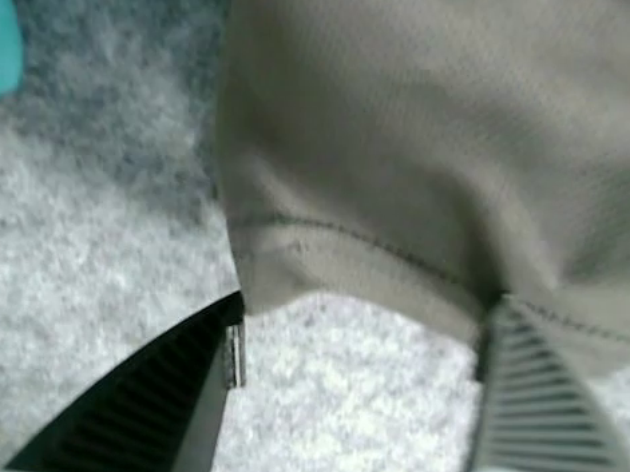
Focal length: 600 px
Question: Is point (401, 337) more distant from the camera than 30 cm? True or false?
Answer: false

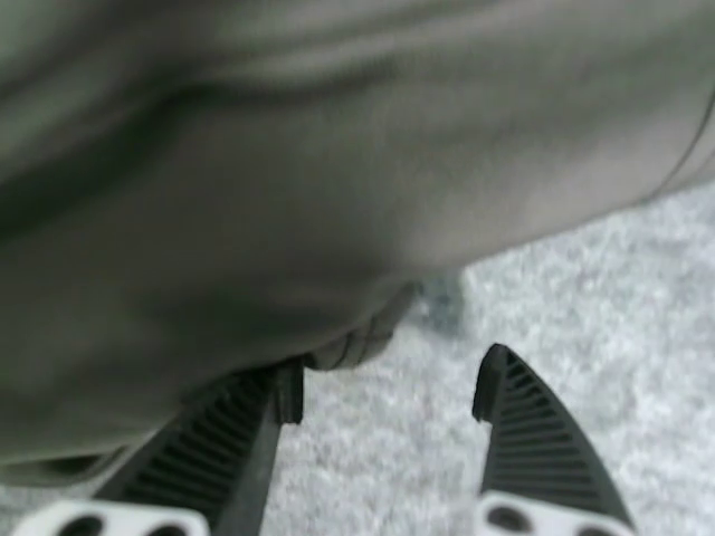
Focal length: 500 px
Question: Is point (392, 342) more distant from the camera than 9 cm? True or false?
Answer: true

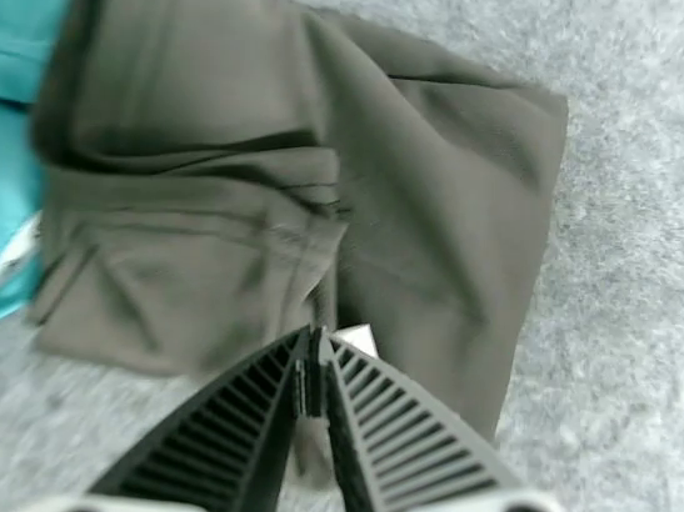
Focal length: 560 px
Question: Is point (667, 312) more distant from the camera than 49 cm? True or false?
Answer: false

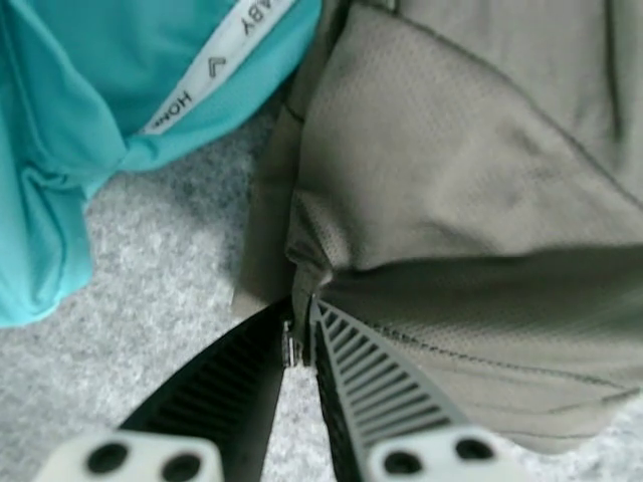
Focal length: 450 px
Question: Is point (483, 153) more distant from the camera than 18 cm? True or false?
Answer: false

